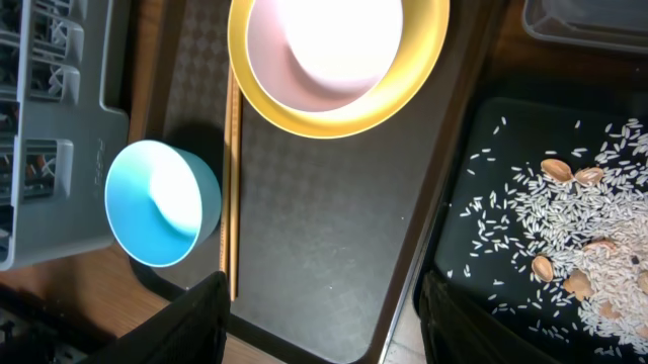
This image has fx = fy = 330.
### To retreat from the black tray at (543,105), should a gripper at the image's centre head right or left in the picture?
left

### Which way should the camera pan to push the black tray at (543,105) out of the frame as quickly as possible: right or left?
left

